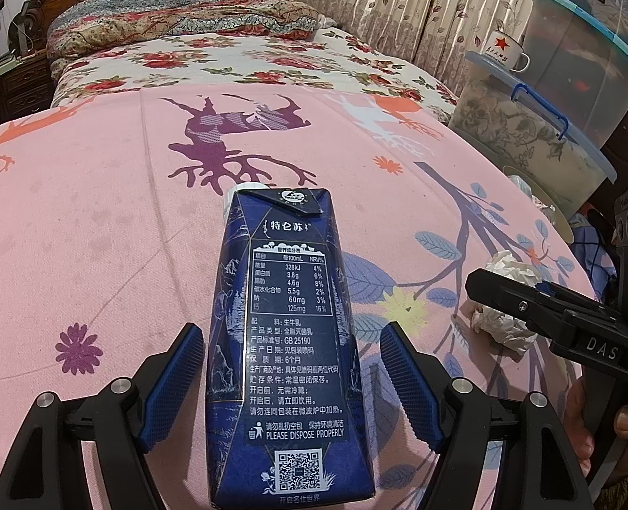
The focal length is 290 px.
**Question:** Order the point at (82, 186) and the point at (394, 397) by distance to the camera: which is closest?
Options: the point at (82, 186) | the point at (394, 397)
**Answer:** the point at (394, 397)

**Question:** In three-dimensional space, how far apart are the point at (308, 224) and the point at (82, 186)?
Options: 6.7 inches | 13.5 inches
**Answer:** 6.7 inches

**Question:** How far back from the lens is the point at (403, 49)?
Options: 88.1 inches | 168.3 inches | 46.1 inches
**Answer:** 46.1 inches

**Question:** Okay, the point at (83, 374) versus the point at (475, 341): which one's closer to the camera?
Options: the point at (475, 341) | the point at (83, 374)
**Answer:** the point at (83, 374)

